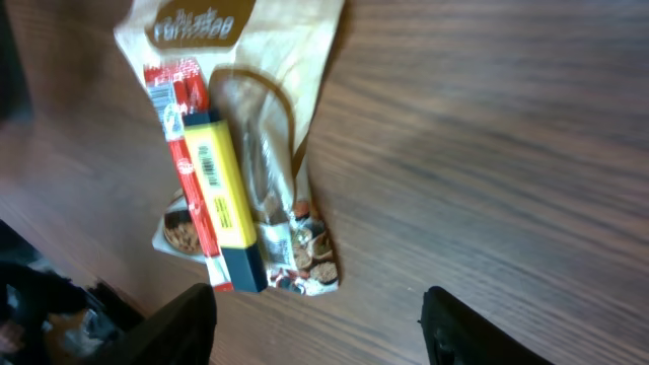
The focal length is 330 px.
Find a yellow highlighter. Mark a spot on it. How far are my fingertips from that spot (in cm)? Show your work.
Where the fingertips would meet: at (320, 302), depth ≈ 9.5 cm
Yellow highlighter: at (208, 140), depth ≈ 17.8 cm
Forward = object depth - fingertip depth = 17.8 - 9.5 = 8.3 cm
Right of the fingertips ≈ -6.1 cm
Down from the fingertips ≈ -5.7 cm
Straight-line distance = √(forward² + right² + down²) = √(8.3² + (-6.1)² + (-5.7)²) = 11.8 cm
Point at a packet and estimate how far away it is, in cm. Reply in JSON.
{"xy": [258, 42], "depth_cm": 15.9}
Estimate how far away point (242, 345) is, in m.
0.33
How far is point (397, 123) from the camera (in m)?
0.17
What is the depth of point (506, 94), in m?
0.14
